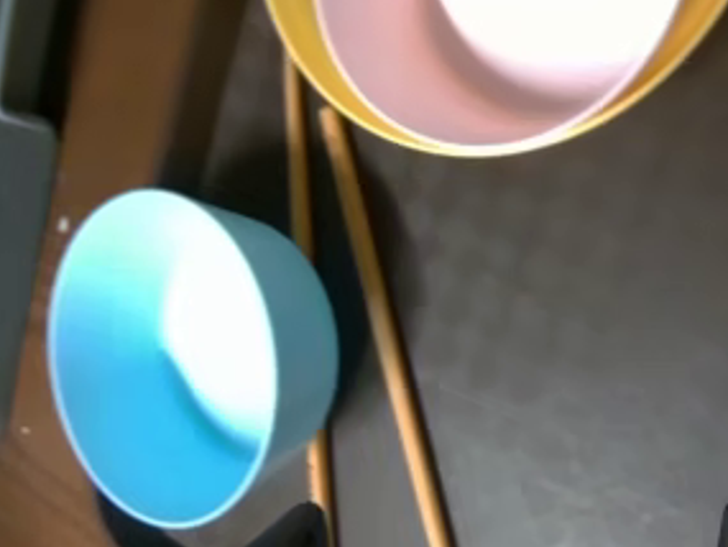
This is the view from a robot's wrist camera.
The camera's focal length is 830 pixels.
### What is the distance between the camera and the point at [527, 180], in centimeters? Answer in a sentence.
The depth of the point at [527, 180] is 28.5 cm.

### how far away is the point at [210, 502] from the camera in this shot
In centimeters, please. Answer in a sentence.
From where the picture was taken, the point at [210, 502] is about 31.8 cm away.

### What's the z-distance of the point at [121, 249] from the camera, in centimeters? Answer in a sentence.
In camera coordinates, the point at [121, 249] has a depth of 33.8 cm.

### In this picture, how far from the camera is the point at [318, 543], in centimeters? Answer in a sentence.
In this image, the depth of the point at [318, 543] is roughly 9.0 cm.

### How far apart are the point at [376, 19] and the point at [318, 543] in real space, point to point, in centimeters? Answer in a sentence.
The vector from the point at [376, 19] to the point at [318, 543] has a length of 21.8 cm.

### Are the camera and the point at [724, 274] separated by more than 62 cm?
no

